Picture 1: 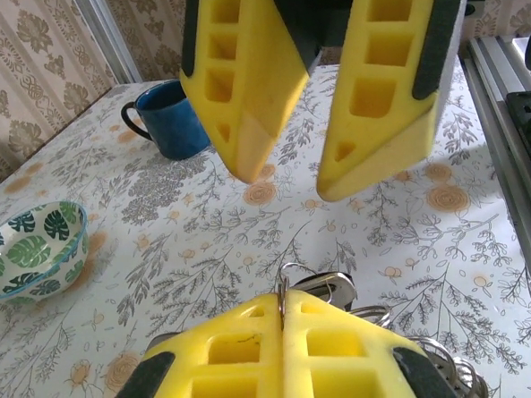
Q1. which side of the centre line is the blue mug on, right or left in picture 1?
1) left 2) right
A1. 1

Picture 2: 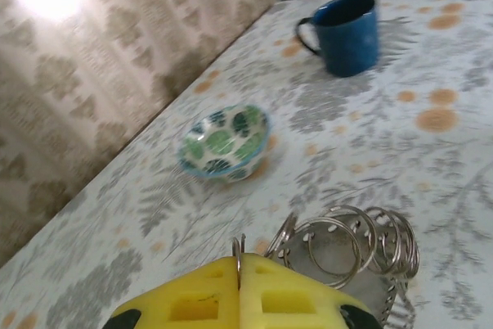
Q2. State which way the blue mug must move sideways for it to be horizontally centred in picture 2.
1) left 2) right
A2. 1

